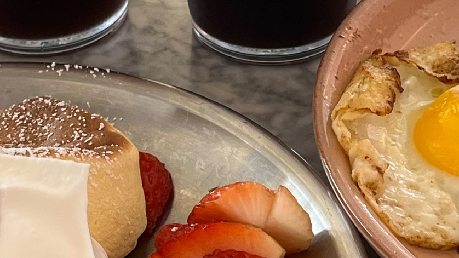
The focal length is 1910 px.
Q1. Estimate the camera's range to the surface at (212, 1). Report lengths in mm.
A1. 675

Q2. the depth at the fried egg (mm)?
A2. 604

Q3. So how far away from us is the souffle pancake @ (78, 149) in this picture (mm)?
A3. 558

